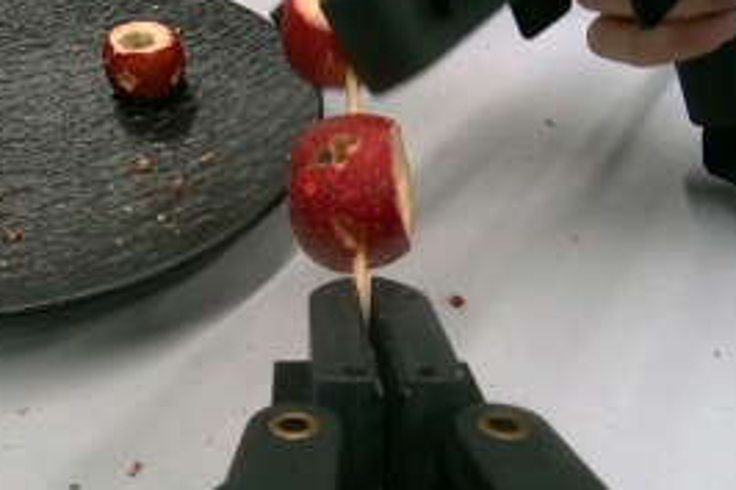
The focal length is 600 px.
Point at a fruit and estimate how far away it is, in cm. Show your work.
Pixel: (145, 56)
Opposite edges: (103, 62), (184, 62)
Span in pixels = 184 - 103 = 81 px
True span ≈ 2.9 cm
Distance = focal length · true span / span in pixels = 600 · 2.9 / 81 = 21.5 cm
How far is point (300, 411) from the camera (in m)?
0.074
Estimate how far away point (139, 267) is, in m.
0.160
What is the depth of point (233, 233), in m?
0.169
